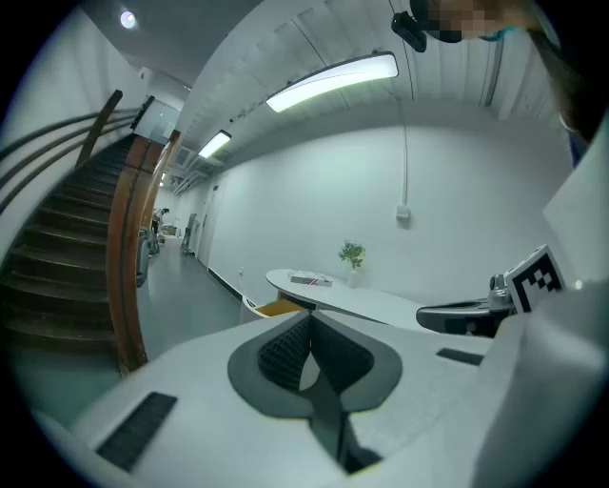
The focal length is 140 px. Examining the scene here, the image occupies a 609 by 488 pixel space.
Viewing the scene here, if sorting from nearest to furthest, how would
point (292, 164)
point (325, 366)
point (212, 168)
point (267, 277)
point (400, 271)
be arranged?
1. point (325, 366)
2. point (267, 277)
3. point (400, 271)
4. point (292, 164)
5. point (212, 168)

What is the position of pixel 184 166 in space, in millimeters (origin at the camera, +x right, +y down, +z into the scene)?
(-3321, -2060, 2907)

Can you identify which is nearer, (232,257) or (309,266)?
(309,266)

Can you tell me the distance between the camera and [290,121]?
1.67 meters

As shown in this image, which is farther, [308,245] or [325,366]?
[308,245]

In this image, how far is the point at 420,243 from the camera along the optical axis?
833mm

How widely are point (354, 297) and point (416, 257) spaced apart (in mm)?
546

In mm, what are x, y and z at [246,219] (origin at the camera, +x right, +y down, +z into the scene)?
(-844, -319, 1926)

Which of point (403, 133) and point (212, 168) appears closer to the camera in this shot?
point (403, 133)

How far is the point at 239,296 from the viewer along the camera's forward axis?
71.21 inches

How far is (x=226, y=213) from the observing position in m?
2.33

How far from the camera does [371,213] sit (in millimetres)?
1042

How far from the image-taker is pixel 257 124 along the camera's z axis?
176.8 centimetres

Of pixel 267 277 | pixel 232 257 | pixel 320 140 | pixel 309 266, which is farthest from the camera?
pixel 232 257

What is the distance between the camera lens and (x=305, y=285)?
773 mm

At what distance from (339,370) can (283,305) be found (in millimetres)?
811

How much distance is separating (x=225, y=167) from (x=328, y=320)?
149.56 inches

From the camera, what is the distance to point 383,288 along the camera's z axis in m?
0.92

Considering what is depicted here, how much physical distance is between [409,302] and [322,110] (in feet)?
7.08

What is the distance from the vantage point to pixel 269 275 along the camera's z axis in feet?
2.61

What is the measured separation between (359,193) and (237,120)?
2161 millimetres

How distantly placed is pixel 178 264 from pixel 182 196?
284.6cm

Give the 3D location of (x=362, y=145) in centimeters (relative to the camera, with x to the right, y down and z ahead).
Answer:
(52.0, -90.9, 114.6)
